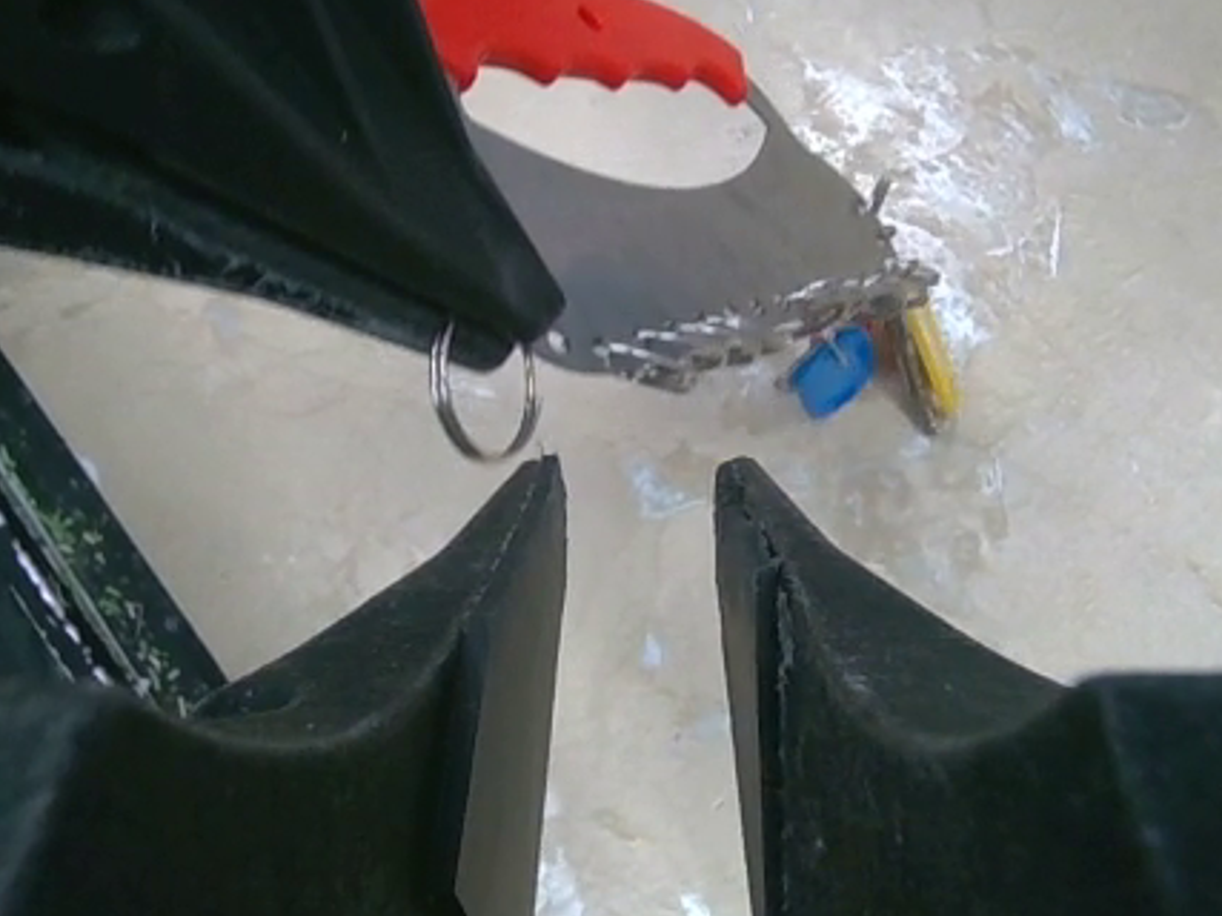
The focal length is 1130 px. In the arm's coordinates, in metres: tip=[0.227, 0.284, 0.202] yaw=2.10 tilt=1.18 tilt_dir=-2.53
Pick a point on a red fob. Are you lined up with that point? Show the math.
Red fob: pixel (585, 30)
Where the gripper would land if lowered straight down: (754, 587)
Gap right in the image ≈ -0.009 m
Gap up in the image ≈ 0.081 m
Image right, in the arm's axes = (cos(yaw), sin(yaw)) = (cos(2.10), sin(2.10)) = (-0.505, 0.863)
Image up, in the arm's axes = (-sin(yaw), cos(yaw)) = (-0.863, -0.505)
Move = gap right × image right + gap up × image up = -0.009 × (-0.505, 0.863) + 0.081 × (-0.863, -0.505) = (-0.065, -0.049) m
New position = tip + move = (0.227, 0.284) + (-0.065, -0.049) = (0.162, 0.235) m
Length of the move = √((-0.065)² + (-0.049)²) = 0.081 m
Lined up (within 0.02 m)? 0.081 ≥ 0.02, so no
